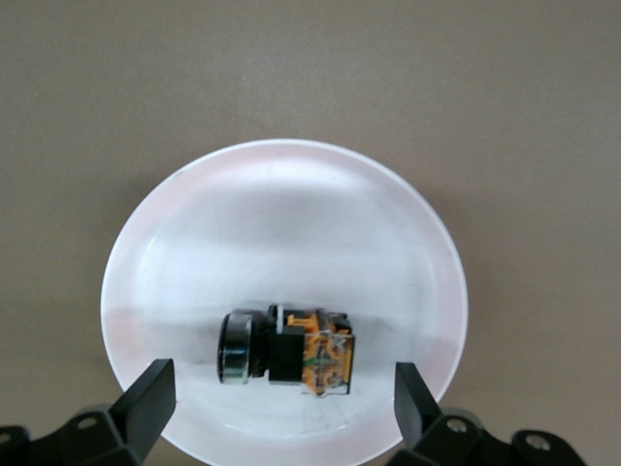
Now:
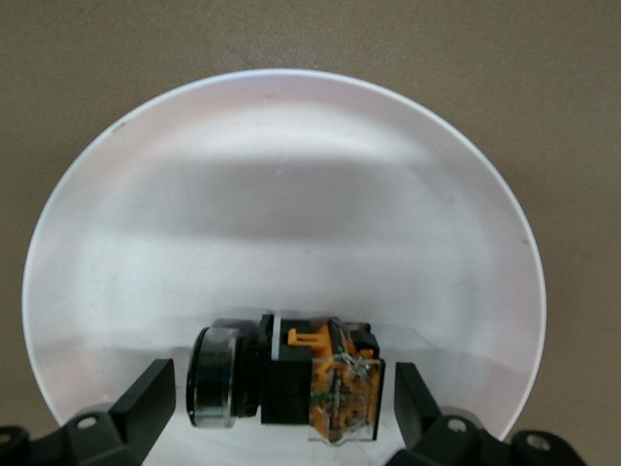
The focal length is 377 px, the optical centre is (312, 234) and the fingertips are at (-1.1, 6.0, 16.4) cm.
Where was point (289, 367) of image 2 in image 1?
[288, 341]
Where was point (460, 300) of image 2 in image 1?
[411, 296]
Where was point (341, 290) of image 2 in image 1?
[325, 288]
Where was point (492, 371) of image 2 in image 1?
[433, 346]
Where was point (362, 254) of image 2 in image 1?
[341, 262]
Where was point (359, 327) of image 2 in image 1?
[339, 315]
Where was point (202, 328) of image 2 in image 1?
[224, 315]
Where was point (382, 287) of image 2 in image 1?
[355, 286]
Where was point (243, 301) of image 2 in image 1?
[255, 294]
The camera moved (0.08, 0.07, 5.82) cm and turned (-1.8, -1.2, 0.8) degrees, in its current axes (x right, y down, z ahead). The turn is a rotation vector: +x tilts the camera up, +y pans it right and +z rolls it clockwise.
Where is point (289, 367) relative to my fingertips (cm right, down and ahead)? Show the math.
Match in image 1: (288, 341)
Lens distortion: small
Without the rotation = (288, 341) rotated by (1.8, 1.2, -0.8) degrees = (297, 328)
Parallax in y = 328 − 367 = -39 px
Pixels from centre = 328 − 234 = 94 px
Depth = (focal length × move down − pixels from centre × move ahead) / parallax = (377 × 0.07 − 94 × 5.82) / (-39) = (26.39 − 547.08) / (-39) = -520.69 / (-39) = 13.4 cm
Right of the camera = (x − centre x) × depth / focal length = (289 − 312) × 13.4 / 377 = -0.8 cm
Down from the camera = (y − centre y) × depth / focal length = (367 − 234) × 13.4 / 377 = 4.7 cm
Offset = (right, down, depth) − fingertips = (-0.8, 4.7, 13.4) − (-1.1, 6.0, 16.4) = (0.3, -1.3, -3.0) cm
Would closing now pinch that exact spot? maybe
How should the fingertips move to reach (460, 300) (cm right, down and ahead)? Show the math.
Match in image 1: (411, 296)
Lens distortion: small
Without the rotation = (411, 296) rotated by (1.8, 1.2, -0.8) degrees = (420, 283)
Parallax in x = 420 − 460 = -40 px
Pixels from centre = 420 − 312 = 108 px
Depth = (focal length × move right − pixels from centre × move ahead) / parallax = (377 × 0.08 − 108 × 5.82) / (-40) = (30.16 − 628.56) / (-40) = -598.4 / (-40) = 15.0 cm
Right of the camera = (x − centre x) × depth / focal length = (460 − 312) × 15.0 / 377 = 5.9 cm
Down from the camera = (y − centre y) × depth / focal length = (300 − 234) × 15.0 / 377 = 2.6 cm
Offset = (right, down, depth) − fingertips = (5.9, 2.6, 15.0) − (-1.1, 6.0, 16.4) = (7.0, -3.4, -1.4) cm
Would closing now pinch that exact spot? no
